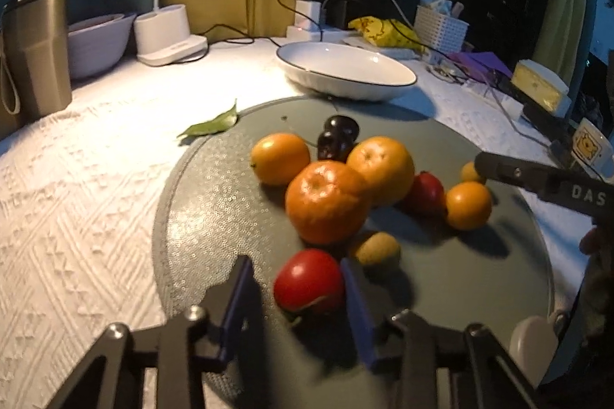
If both were identical tools, which would look larger to this wrist camera, the red fruit @ (309, 281) or the green leaf?
[1] the red fruit [2] the green leaf
1
Scanning the photo from its left edge to its right, does the centre come after or before the lilac bowl @ (97, 45)?
[1] before [2] after
2
When rendering a z-buffer whose values increase with distance from the camera, which has the larger value, the green leaf or the red fruit @ (309, 281)?
[1] the green leaf [2] the red fruit
1
Reading the photo row by row from the bottom, which of the green leaf or the red fruit @ (309, 281) would you reach first?
[1] the green leaf [2] the red fruit
2
Plotting raw top-origin pixel (x, y) centers on a standard y-up chart, which point sits nearer the chart's top, the green leaf or the red fruit @ (309, 281)?
[1] the green leaf [2] the red fruit
2
Is pulling the green leaf to the right in the photo a way to move it away from the red fruit @ (309, 281)?
[1] yes [2] no
2
